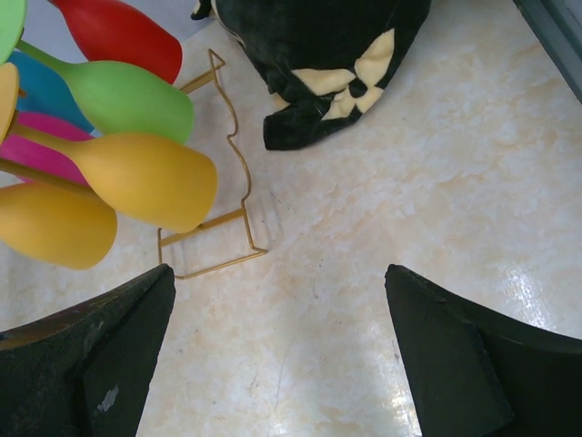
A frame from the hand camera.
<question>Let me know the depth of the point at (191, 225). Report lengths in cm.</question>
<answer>33.4cm</answer>
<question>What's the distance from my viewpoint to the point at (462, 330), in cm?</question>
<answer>8.6cm</answer>
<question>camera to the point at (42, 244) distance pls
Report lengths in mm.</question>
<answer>329mm</answer>
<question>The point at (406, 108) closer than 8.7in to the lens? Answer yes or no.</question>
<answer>No</answer>
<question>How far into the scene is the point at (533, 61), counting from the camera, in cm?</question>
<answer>41.0cm</answer>
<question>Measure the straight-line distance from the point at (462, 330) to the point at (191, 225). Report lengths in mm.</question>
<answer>283mm</answer>
